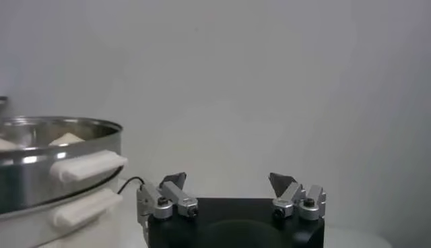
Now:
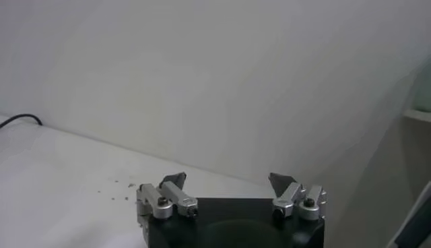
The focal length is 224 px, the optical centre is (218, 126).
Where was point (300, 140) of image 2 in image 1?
[400, 178]
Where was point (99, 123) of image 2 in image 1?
[189, 179]
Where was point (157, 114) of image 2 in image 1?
[240, 166]
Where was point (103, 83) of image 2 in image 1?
[189, 144]
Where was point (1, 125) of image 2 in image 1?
[120, 190]
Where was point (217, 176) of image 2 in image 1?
hidden
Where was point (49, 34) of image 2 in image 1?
[146, 110]
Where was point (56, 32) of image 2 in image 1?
[151, 107]
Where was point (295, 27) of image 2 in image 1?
[369, 63]
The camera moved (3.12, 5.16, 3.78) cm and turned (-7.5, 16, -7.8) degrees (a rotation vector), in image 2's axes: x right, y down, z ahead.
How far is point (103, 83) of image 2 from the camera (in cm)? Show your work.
Match in image 1: (189, 144)
Lens distortion: small
With the camera's turn undone = (189, 144) rotated by (7.5, -16, 7.8) degrees = (121, 106)
Parallax in y = 106 - 83 = 23 px
Pixels from centre = 106 - 126 = -20 px
Depth = (focal length * move down - pixels from centre * move ahead) / parallax = (224 * 5.16 - (-20) * 3.78) / 23 = (1155.84 - (-75.6)) / 23 = 1231.44 / 23 = 53.5 cm
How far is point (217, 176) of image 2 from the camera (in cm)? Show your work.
Match in image 1: hidden, so can't triangulate
Estimated depth: about 54.2 cm
